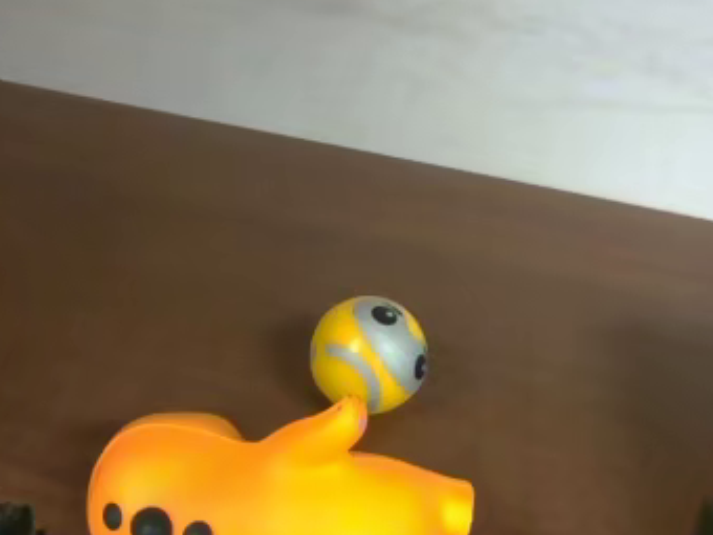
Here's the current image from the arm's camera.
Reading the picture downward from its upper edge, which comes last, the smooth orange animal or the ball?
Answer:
the smooth orange animal
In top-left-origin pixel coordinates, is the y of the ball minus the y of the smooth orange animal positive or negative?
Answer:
negative
